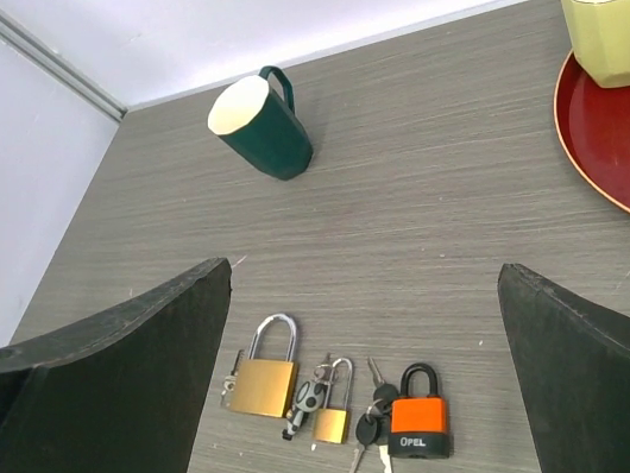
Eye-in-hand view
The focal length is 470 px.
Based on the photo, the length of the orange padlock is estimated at 2.9 inches.
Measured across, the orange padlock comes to 1.7 inches.
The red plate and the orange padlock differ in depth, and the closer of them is the orange padlock.
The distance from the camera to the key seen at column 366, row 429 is 15.0 inches.
